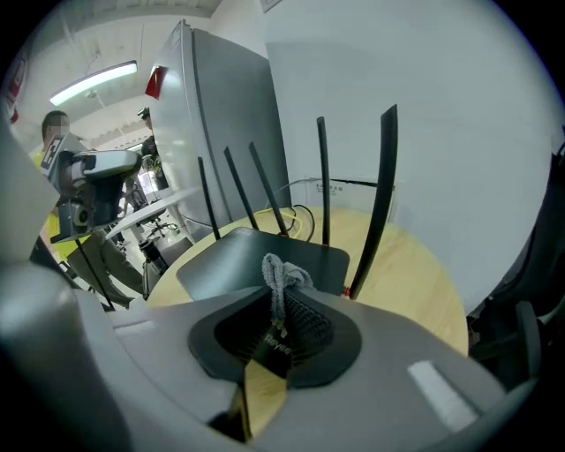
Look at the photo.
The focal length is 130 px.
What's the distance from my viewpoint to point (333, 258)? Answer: 171 millimeters
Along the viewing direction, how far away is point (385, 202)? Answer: 86 millimeters
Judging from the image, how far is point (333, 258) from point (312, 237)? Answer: 117 millimeters
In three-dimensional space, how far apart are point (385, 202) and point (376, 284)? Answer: 144 millimeters
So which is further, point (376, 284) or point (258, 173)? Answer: point (258, 173)
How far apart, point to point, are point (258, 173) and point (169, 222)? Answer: 2719 millimeters
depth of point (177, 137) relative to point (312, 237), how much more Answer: 65 millimeters
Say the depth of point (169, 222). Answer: 2229 millimeters
